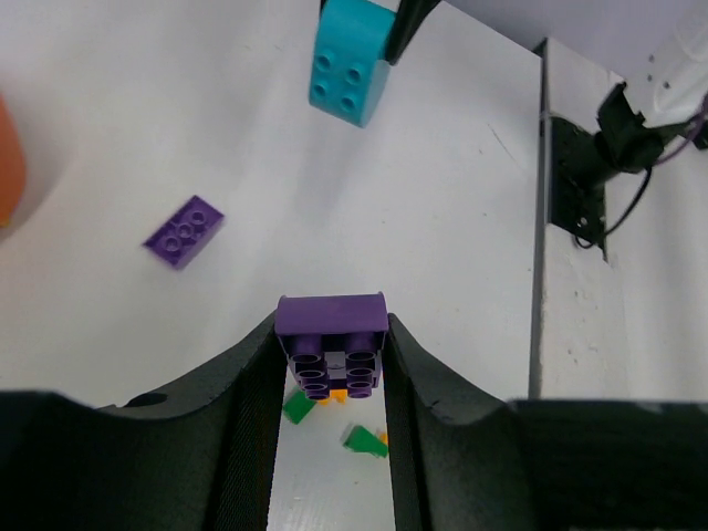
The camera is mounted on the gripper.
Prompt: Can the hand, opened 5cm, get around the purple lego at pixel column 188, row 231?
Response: yes

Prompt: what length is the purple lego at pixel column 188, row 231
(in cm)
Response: ~6.1cm

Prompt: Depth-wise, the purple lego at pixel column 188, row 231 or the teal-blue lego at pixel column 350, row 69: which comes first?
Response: the teal-blue lego

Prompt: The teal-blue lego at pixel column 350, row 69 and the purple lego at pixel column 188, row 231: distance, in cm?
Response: ~21.4cm

